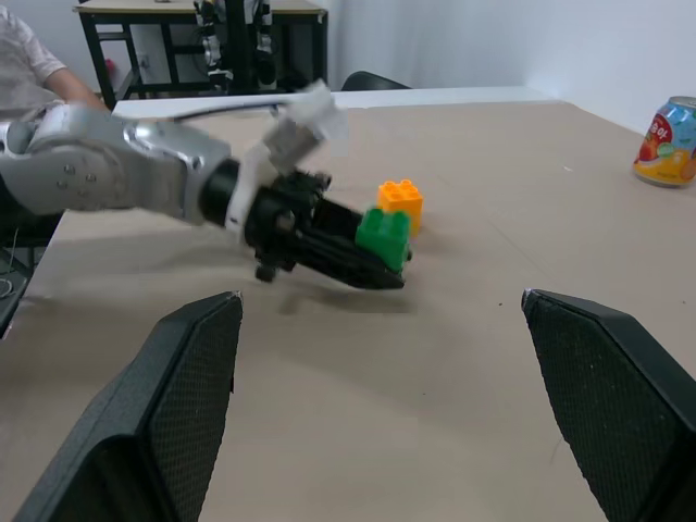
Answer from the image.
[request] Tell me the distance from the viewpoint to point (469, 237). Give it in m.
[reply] 0.394 meters
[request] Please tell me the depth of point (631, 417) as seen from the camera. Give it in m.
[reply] 0.066 meters
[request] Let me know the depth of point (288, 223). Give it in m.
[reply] 0.272 meters
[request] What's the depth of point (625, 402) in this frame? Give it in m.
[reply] 0.067 meters
